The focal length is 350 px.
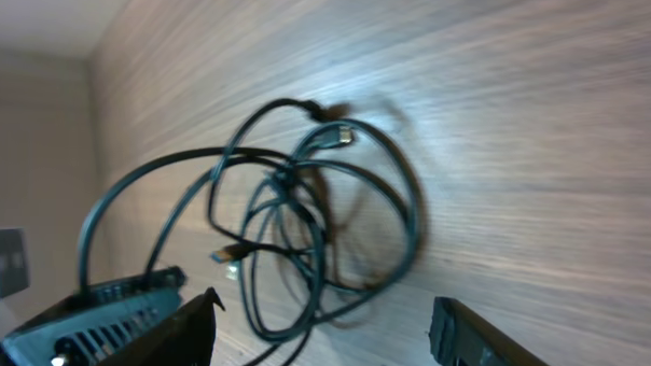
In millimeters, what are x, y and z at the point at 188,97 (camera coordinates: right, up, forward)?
(-183, 114, 467)

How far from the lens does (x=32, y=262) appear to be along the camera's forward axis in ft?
2.482

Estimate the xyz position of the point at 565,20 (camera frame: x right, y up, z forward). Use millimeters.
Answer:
(118, 79, 169)

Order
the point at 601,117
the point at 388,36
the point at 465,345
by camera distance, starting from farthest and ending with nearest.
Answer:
the point at 388,36 → the point at 601,117 → the point at 465,345

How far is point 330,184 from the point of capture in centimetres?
29.4

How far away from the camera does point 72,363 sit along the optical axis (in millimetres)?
184

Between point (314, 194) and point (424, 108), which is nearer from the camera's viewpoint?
point (424, 108)

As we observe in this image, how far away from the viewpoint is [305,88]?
0.999ft

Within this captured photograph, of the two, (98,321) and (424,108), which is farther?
(424,108)

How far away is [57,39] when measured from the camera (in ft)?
2.357

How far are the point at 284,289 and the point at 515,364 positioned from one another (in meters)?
0.314

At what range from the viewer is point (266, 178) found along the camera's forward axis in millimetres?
338

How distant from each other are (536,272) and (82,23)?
0.834 m

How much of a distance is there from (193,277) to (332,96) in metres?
0.370

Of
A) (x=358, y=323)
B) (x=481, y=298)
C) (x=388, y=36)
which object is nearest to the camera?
(x=481, y=298)

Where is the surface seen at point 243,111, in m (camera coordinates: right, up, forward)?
(-0.088, 0.077, 0.377)

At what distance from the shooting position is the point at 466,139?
0.209 m

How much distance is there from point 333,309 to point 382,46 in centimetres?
21.8

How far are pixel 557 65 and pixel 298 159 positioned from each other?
200 mm

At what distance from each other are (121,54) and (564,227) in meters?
0.739

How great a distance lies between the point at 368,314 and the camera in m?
0.278

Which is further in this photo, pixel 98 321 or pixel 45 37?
pixel 45 37

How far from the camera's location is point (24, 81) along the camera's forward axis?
761mm
